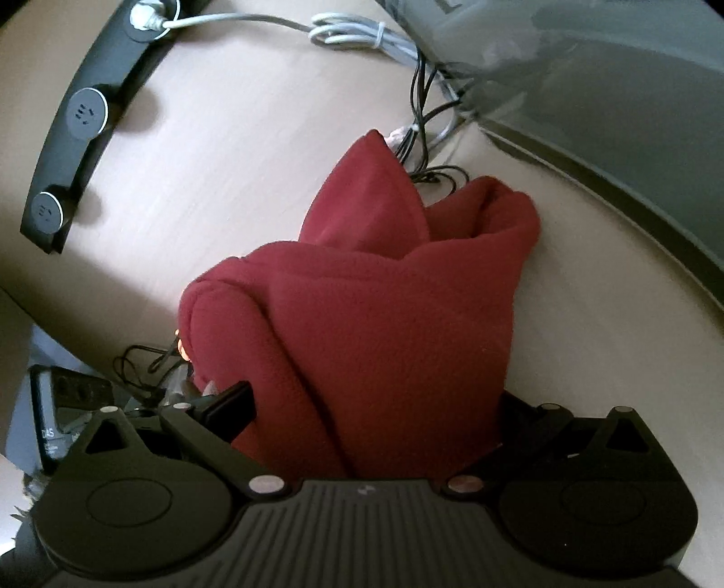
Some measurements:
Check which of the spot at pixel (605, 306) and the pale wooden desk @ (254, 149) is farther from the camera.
pale wooden desk @ (254, 149)
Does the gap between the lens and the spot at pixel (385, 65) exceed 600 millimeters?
no
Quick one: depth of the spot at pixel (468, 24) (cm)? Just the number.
14.3
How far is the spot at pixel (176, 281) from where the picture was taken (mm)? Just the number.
414
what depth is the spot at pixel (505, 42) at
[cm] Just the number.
12.9
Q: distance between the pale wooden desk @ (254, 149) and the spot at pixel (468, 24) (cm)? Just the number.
25.4
